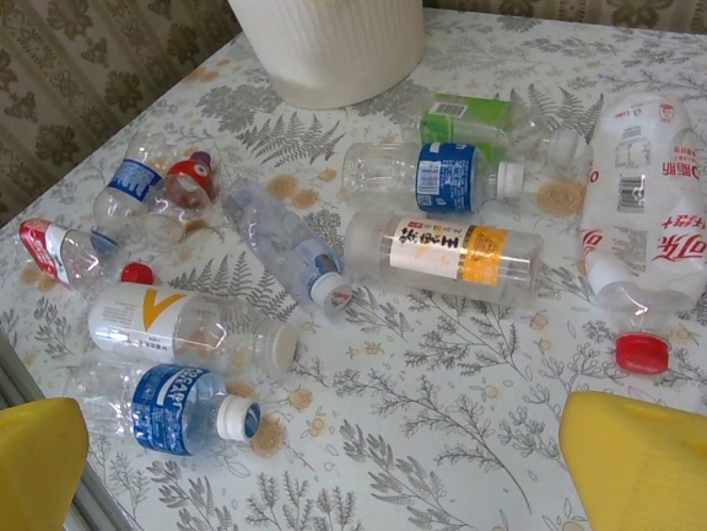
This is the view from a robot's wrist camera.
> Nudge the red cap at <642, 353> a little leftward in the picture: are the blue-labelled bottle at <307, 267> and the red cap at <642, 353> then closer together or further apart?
Closer together
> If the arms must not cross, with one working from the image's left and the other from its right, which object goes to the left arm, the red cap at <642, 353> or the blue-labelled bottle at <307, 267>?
The blue-labelled bottle
